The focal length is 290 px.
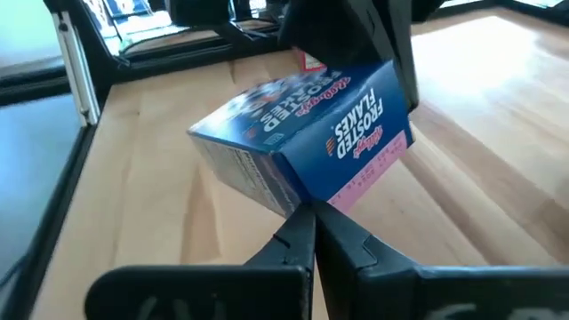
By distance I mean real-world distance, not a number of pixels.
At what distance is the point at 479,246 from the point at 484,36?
1.474 feet

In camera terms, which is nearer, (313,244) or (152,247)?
(313,244)

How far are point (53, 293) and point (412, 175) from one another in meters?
0.314

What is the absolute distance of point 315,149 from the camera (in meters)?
0.104

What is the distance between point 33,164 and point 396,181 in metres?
0.409

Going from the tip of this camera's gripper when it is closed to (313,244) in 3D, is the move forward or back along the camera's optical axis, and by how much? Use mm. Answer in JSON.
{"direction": "back", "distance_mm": 39}

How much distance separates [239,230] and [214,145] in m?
0.131

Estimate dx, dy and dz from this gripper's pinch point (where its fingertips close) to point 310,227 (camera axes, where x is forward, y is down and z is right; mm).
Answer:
(-30, 0, -5)

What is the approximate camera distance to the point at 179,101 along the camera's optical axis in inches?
16.50

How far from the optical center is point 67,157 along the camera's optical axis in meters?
0.341

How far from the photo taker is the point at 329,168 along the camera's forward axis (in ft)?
0.355

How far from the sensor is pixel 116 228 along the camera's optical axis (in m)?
0.259

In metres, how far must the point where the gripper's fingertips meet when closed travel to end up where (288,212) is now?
0.015

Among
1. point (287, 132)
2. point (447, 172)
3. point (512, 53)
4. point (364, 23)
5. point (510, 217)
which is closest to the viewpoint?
point (287, 132)

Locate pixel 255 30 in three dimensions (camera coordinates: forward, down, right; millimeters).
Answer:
(501, -226, -60)

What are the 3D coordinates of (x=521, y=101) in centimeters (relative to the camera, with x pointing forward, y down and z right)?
(35.1, -7.2, 28.3)

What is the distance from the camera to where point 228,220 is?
25.5 cm

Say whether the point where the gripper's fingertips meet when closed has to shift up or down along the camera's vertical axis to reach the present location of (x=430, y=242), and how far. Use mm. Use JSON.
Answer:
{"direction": "down", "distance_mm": 45}

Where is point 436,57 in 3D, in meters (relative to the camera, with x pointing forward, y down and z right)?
(0.458, -0.165, 0.233)

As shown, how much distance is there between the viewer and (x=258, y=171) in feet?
0.374

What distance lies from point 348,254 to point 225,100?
0.378 metres

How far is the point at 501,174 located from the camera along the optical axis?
268 mm

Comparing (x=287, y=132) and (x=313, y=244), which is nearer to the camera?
(x=313, y=244)

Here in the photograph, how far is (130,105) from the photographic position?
424mm

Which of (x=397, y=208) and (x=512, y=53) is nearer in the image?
(x=397, y=208)

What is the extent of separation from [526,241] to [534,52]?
37.6 cm

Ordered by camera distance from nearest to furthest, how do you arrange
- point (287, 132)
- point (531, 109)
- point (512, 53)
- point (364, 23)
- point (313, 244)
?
point (313, 244) < point (287, 132) < point (364, 23) < point (531, 109) < point (512, 53)
